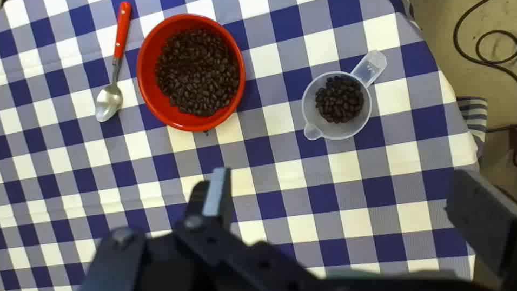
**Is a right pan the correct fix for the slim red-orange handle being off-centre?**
no

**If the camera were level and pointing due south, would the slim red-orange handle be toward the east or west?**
east

